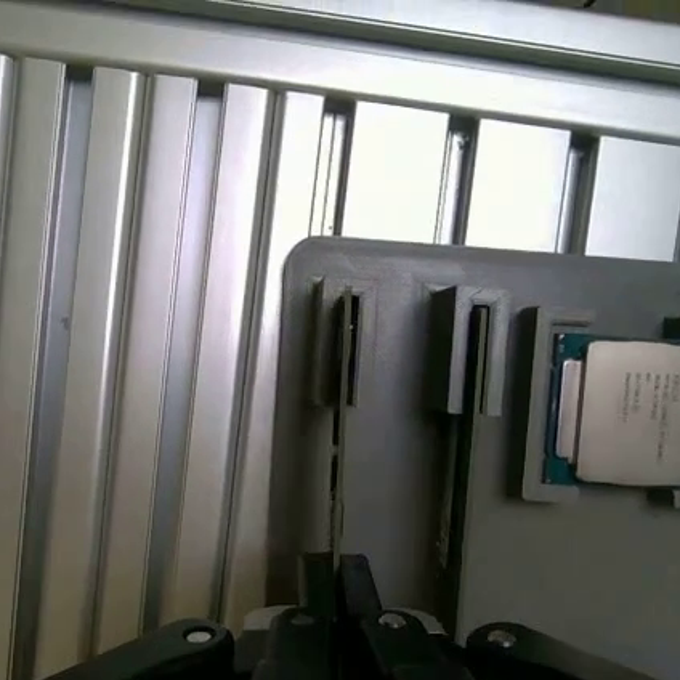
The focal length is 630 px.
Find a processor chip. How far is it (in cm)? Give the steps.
Position in the image: (632, 416)
Edge pixels: (631, 485), (639, 342)
Apparent span = √((639 − 631)² + (485 − 342)²) = 143 px
Real span ≈ 4.1 cm
Distance from the camera = focal length × real span ÷ apparent span = 630 × 4.1 ÷ 143 = 18.1 cm
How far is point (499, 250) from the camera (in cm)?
19.2
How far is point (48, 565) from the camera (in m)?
0.199
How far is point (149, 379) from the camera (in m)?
0.198
